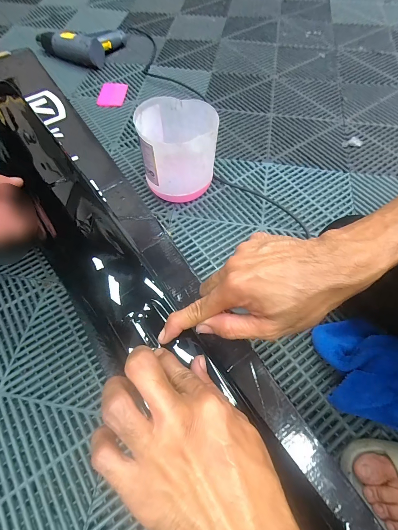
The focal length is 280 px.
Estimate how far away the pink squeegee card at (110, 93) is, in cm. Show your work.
Edge pixels: (98, 95), (126, 95)
Real size ≈ 8.3 cm
Size in the image = 126 − 98 = 28 px
Depth = focal length × real size ÷ size in the image = 280 × 8.3 ÷ 28 = 83.0 cm
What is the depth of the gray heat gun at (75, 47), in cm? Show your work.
Edge pixels: (36, 40), (126, 39)
Real size ≈ 30.1 cm
Size in the image = √((126 − 36)² + (40 − 39)²) = 90 px
Depth = focal length × real size ÷ size in the image = 280 × 30.1 ÷ 90 = 93.6 cm
